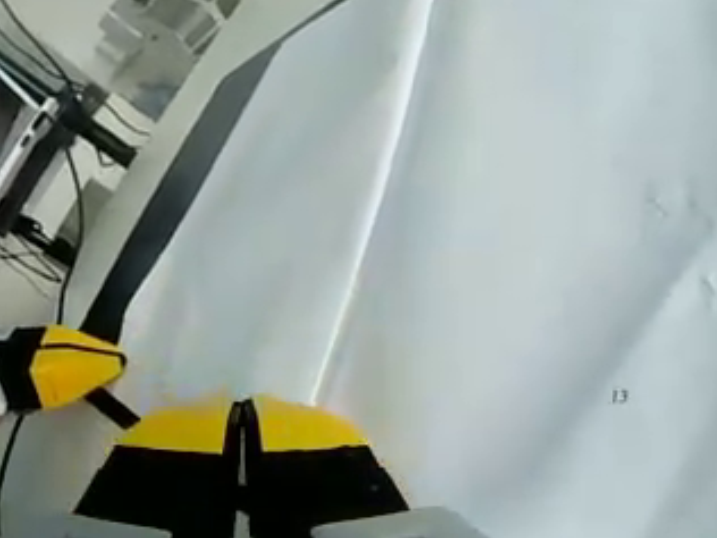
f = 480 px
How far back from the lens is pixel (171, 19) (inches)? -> The camera is 111.8in from pixel (171, 19).
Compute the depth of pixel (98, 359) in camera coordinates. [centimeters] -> 21.8cm.
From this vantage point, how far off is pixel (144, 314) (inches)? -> I'd estimate 9.6in.
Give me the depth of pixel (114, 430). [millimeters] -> Close to 200mm.
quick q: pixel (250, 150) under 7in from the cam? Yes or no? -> no
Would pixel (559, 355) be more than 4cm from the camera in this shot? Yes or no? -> yes
